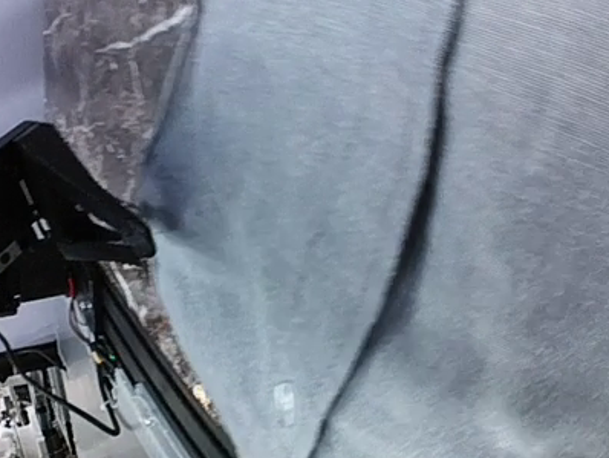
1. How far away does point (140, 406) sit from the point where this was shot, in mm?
roughly 383 millimeters
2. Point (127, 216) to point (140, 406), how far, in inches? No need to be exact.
roughly 10 inches
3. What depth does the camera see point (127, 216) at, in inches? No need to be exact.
roughly 8 inches
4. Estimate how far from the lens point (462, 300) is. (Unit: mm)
roughly 126 millimeters
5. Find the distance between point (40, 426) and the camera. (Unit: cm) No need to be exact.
roughly 114 centimeters
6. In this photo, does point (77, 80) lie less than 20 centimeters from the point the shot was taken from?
no
